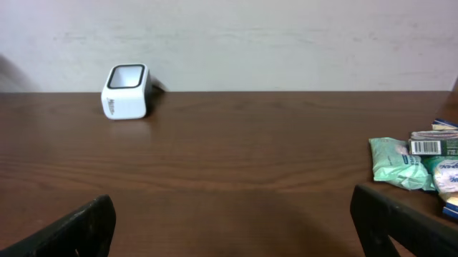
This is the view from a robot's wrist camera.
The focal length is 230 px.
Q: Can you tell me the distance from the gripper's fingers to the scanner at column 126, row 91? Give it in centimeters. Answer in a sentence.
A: Right now, the scanner at column 126, row 91 is 41.7 centimeters from the gripper tips.
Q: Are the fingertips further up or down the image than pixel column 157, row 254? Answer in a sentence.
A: The fingertips are further up in the image.
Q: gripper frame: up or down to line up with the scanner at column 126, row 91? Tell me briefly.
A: It's down in the gripper's frame.
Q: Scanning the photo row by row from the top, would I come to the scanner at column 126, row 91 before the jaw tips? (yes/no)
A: Yes.
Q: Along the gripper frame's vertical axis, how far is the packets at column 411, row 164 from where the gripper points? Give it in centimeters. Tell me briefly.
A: Move the gripper 10.3 centimeters down.
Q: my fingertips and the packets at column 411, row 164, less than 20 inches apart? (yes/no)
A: yes
